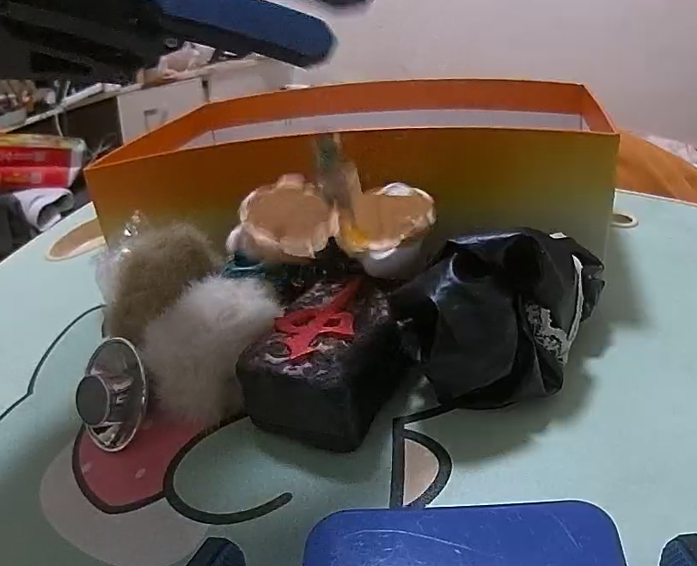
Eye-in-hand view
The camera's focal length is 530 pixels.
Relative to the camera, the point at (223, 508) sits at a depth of 13 cm.
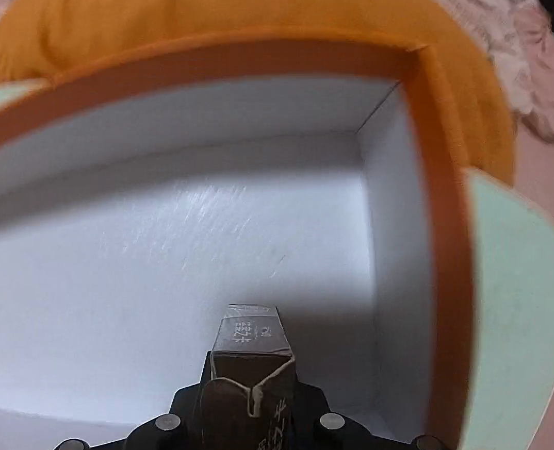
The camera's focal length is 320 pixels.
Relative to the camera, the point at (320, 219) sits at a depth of 15 cm.
